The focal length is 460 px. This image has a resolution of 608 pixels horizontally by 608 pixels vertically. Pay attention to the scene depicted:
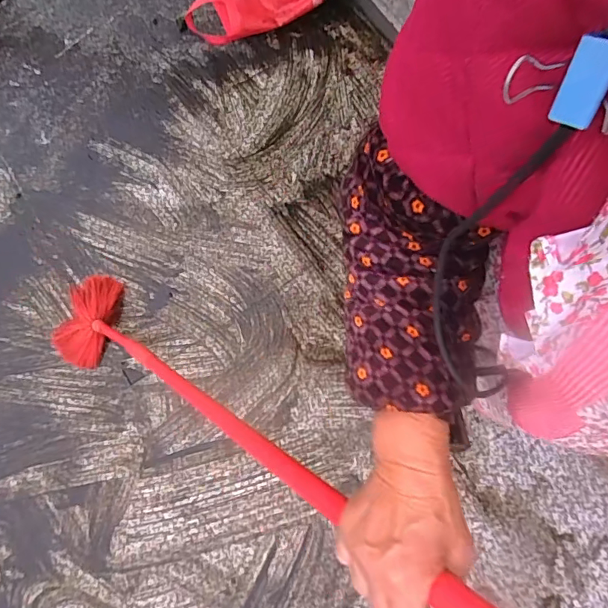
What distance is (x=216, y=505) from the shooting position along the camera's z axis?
1.225 meters

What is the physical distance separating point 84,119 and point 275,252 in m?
0.728

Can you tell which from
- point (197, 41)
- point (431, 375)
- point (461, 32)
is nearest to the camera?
point (461, 32)

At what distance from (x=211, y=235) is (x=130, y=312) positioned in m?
0.312

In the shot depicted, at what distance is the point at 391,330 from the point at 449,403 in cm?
6.5

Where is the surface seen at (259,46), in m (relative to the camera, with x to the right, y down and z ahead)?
(-0.145, -0.848, 1.416)

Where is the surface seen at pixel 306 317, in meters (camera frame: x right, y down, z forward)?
(0.002, 0.030, 1.300)

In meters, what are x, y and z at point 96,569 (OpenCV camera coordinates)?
(-0.519, 0.647, 1.190)

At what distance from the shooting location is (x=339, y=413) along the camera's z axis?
126.6 centimetres

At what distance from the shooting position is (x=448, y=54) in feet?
0.633

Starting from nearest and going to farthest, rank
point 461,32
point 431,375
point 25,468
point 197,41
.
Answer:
1. point 461,32
2. point 431,375
3. point 25,468
4. point 197,41

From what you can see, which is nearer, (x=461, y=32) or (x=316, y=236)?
(x=461, y=32)

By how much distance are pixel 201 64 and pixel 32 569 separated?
4.849 ft

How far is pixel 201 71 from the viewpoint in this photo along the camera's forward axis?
1.377 m

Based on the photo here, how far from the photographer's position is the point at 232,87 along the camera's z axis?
4.515 feet

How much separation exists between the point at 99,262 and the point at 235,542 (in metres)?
0.815

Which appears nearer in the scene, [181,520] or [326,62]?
[181,520]

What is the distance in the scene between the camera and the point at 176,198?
131.4cm

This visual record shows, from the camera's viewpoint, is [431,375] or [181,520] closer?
[431,375]

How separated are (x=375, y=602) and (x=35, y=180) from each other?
4.524ft

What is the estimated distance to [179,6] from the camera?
140.1cm

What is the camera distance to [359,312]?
37.6 centimetres

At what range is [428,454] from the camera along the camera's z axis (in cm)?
36.9
